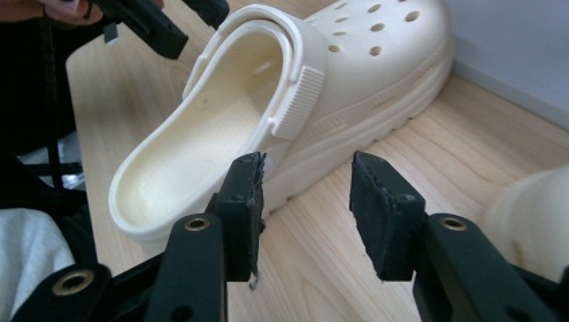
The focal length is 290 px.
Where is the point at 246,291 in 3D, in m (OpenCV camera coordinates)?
(-0.024, 0.083, 0.183)

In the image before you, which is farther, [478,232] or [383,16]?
[383,16]

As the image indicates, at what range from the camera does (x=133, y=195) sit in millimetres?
193

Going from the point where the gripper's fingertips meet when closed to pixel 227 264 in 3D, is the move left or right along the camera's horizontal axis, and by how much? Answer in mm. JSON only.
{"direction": "left", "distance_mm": 24}

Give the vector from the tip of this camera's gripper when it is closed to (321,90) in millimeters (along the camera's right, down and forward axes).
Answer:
(11, -44, 44)

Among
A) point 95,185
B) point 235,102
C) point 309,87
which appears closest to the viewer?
point 309,87

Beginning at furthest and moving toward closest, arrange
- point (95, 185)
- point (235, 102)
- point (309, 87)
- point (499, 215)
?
1. point (95, 185)
2. point (235, 102)
3. point (499, 215)
4. point (309, 87)

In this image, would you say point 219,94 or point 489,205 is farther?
point 219,94

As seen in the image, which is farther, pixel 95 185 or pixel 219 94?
pixel 95 185

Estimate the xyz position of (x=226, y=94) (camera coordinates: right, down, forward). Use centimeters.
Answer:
(-4.2, -4.8, 21.1)

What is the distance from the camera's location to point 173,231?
0.070 meters

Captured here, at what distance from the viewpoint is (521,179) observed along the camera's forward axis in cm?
17.3

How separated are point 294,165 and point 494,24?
0.204 m

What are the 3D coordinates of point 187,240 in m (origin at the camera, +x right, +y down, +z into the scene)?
(-0.022, 0.018, 0.067)

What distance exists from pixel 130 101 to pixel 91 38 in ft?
0.695

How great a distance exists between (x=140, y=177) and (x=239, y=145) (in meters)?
0.071

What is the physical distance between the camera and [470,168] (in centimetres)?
18.5

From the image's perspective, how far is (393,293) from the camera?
0.528ft

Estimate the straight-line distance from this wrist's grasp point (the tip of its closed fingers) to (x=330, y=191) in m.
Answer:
0.095

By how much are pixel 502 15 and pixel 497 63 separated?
0.191ft

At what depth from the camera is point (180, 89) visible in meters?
0.307

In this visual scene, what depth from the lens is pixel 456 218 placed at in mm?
73

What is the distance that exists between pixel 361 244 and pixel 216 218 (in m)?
0.128

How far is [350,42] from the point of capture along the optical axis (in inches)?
6.61

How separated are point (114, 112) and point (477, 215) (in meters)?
0.343

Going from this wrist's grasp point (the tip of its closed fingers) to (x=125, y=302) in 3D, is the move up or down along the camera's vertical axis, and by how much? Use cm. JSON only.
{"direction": "down", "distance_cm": 2.4}

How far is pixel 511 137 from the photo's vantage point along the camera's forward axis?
188 mm
